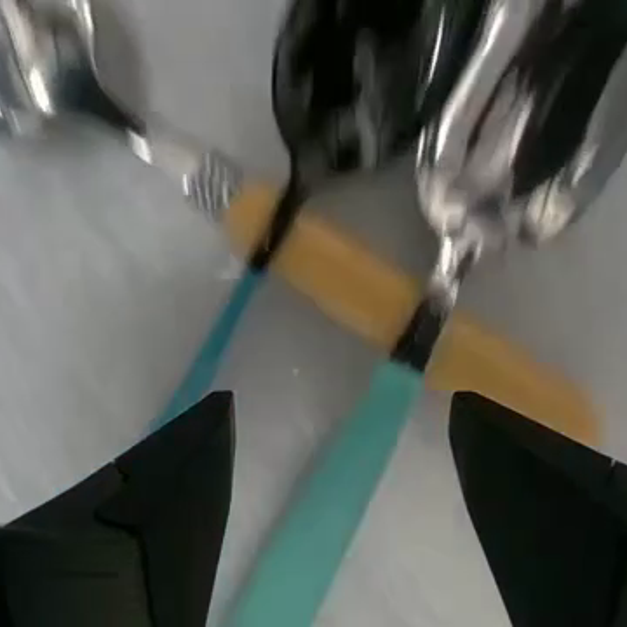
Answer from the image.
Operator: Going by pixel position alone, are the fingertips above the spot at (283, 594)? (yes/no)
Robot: Yes.
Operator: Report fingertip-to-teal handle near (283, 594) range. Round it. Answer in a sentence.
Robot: The teal handle near (283, 594) lies roughly 0.07 meters from the fingertips.
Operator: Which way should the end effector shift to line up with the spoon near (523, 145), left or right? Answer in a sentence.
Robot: Horizontally, the spoon near (523, 145) is offset from the gripper to the right.
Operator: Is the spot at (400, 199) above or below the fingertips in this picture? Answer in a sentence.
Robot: In the picture, the spot at (400, 199) is above the fingertips.
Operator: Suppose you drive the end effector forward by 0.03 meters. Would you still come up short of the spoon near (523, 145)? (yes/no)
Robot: No
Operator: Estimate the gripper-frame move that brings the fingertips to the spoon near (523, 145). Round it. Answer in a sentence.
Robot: The TCP reaches the spoon near (523, 145) after a tool-frame translation of 0.03 meters right, 0.05 meters up and 0.01 meters forward.
